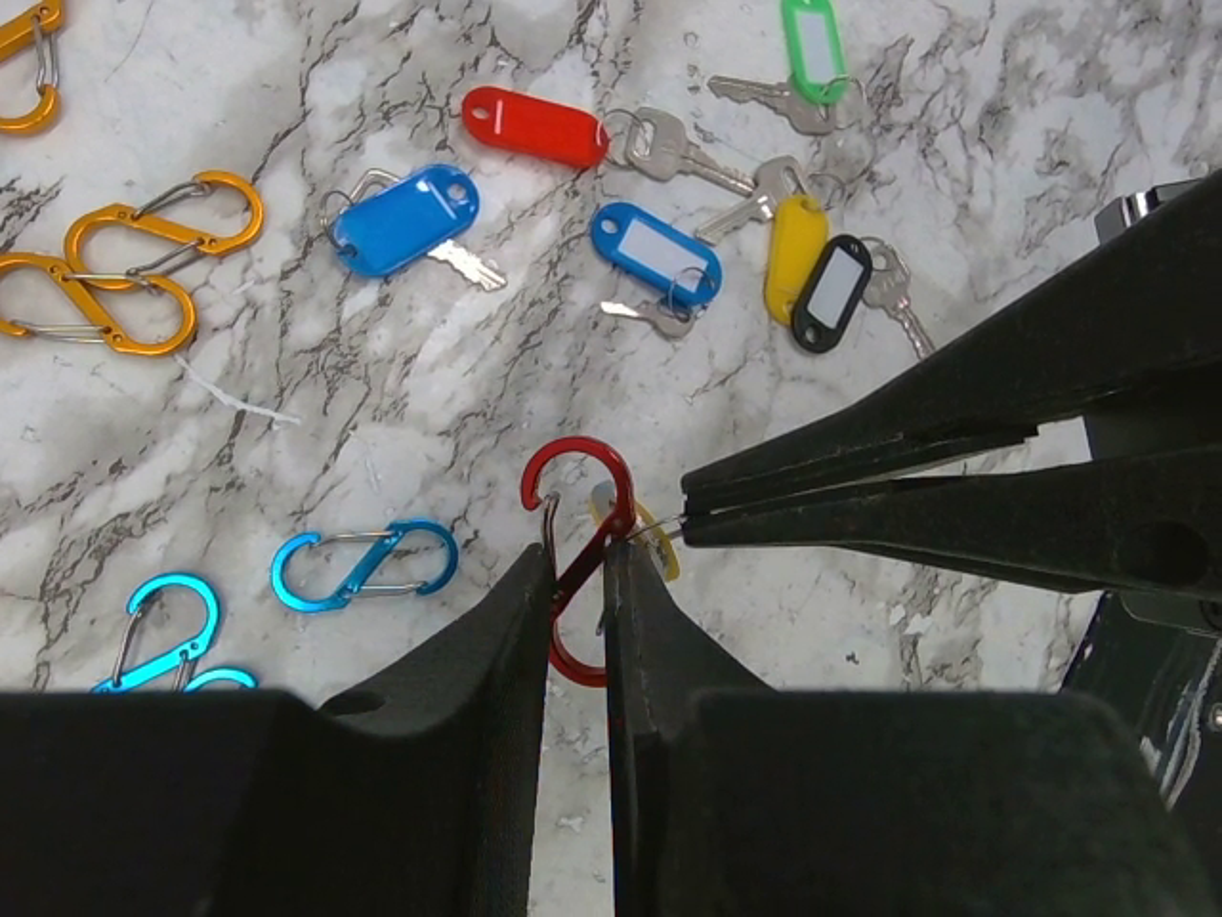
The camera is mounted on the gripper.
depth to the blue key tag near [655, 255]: 25.2 centimetres
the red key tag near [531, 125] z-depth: 24.1 centimetres
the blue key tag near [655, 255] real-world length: 4.8 centimetres
